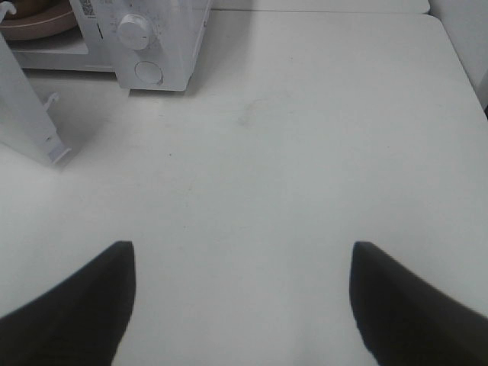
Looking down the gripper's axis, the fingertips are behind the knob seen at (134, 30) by 36.0 cm.
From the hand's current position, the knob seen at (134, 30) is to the left.
